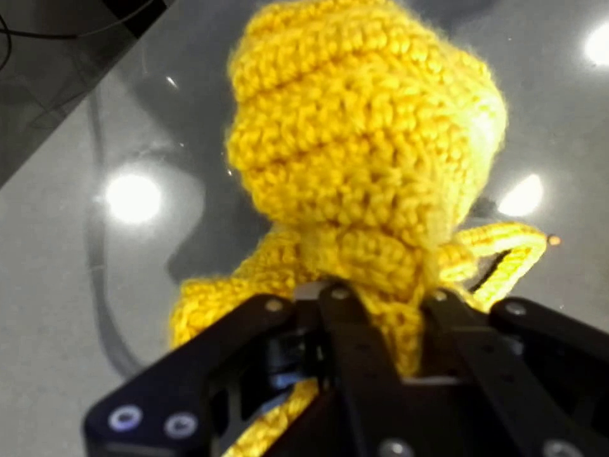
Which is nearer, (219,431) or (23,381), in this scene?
(219,431)

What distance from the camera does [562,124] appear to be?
28.0 cm

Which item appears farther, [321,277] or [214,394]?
[321,277]

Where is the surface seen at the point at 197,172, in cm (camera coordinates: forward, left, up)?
(27.8, 6.5, 3.4)

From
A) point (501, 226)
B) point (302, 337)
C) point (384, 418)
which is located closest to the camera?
point (384, 418)

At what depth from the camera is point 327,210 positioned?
13.3cm

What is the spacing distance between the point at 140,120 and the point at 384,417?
250 mm

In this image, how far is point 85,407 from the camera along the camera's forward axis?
0.285 m

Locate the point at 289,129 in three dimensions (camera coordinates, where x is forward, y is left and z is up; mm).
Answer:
(136, 4, 29)

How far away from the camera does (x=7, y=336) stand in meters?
0.283

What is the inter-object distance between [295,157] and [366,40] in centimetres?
3.9

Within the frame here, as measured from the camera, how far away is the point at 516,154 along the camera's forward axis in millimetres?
280

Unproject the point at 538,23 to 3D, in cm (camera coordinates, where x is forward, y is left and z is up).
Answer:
(27.8, -13.6, 11.9)

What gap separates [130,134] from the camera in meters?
0.278

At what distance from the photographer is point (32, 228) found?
28.0cm

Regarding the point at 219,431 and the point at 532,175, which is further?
the point at 532,175

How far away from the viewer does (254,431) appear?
0.370 feet

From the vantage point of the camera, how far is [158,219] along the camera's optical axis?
0.280 m

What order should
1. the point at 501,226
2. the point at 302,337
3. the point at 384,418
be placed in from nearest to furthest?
the point at 384,418, the point at 302,337, the point at 501,226

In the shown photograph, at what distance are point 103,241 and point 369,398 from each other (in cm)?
24.2

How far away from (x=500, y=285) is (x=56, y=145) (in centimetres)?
27.4

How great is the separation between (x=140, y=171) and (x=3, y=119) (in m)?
1.162

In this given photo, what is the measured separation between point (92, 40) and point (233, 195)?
112.6 centimetres
